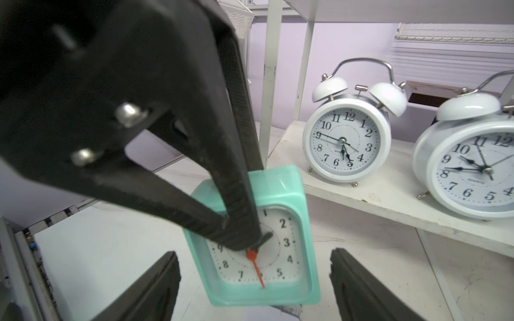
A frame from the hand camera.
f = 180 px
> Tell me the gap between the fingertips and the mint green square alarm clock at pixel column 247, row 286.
0.5 in.
